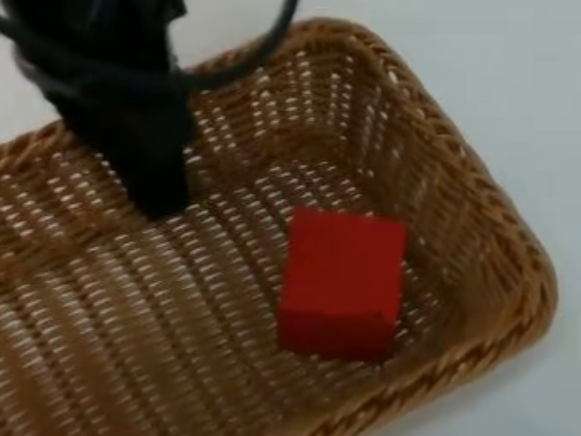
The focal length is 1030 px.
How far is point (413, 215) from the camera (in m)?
0.553
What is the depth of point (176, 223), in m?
0.559
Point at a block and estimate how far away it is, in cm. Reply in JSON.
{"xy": [341, 273], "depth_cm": 48.5}
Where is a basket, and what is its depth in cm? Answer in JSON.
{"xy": [77, 390], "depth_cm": 50.7}
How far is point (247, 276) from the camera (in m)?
0.544
